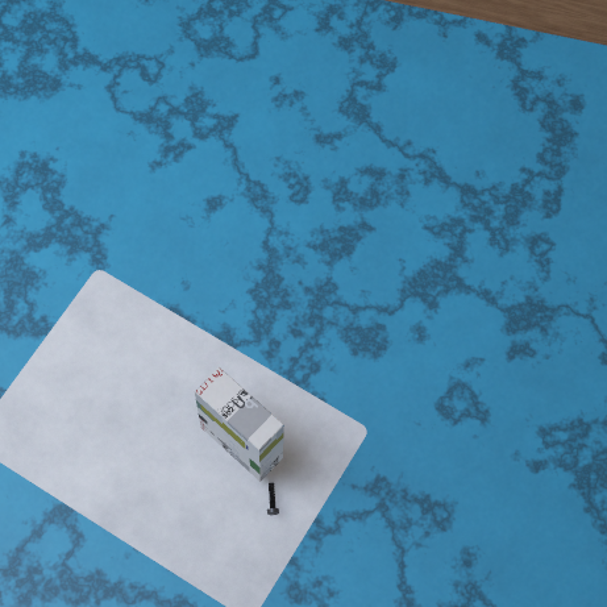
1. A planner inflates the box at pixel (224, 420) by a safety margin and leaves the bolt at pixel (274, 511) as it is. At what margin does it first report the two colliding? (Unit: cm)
0.7
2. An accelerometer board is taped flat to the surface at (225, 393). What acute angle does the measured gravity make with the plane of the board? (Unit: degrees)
90
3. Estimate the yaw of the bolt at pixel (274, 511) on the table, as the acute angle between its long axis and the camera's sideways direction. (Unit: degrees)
86
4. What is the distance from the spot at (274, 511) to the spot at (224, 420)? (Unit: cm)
12.5
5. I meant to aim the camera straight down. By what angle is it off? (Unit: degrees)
21
